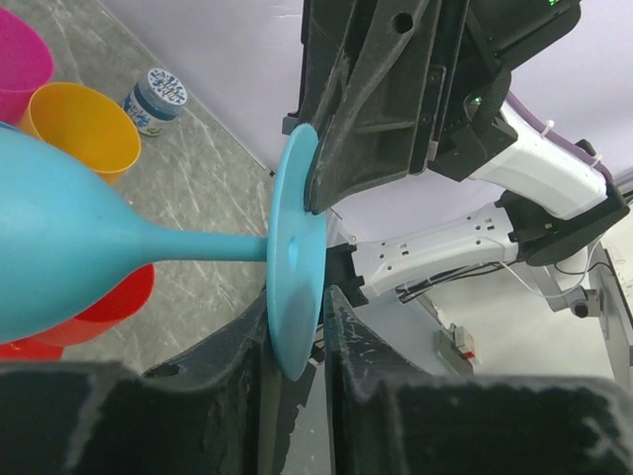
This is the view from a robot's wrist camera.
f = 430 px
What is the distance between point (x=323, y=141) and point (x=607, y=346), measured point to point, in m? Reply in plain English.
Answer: Measured in 3D, the distance from point (x=323, y=141) to point (x=607, y=346) is 0.801 m.
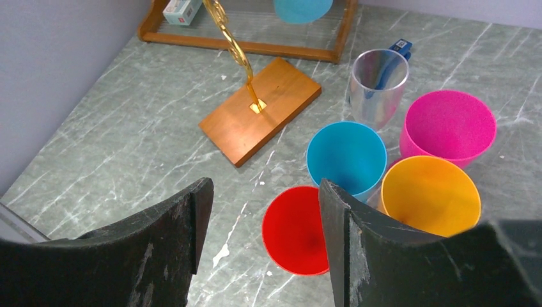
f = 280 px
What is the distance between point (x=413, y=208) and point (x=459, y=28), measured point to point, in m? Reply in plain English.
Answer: Measured in 3D, the distance from point (x=413, y=208) to point (x=459, y=28) is 0.399 m.
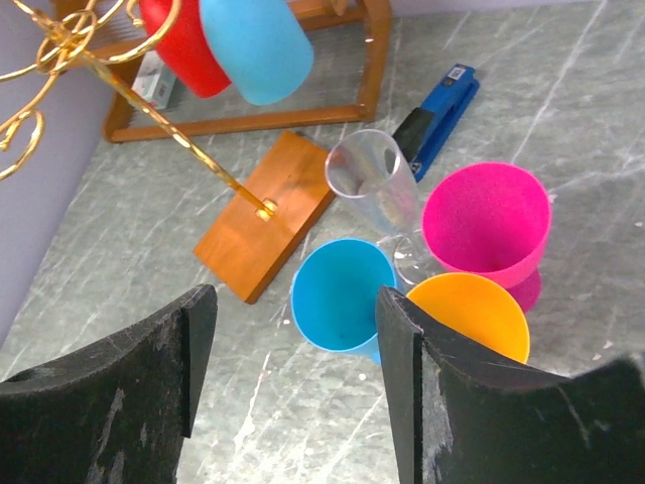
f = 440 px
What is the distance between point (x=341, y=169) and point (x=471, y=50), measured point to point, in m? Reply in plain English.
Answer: Measured in 3D, the distance from point (x=341, y=169) to point (x=471, y=50) is 0.339 m.
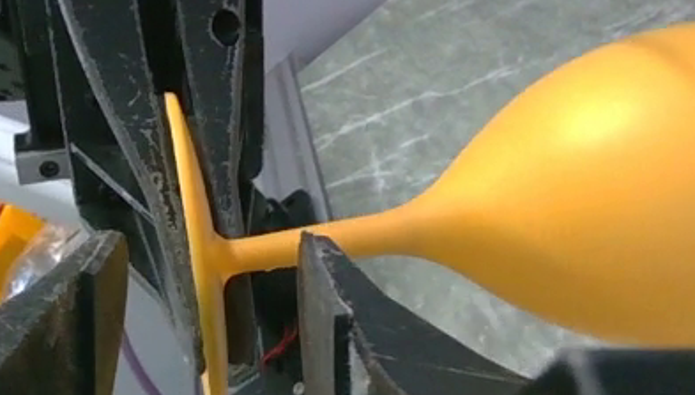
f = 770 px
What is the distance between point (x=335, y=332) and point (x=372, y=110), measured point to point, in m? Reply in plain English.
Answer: Measured in 3D, the distance from point (x=335, y=332) to point (x=372, y=110) is 0.592 m.
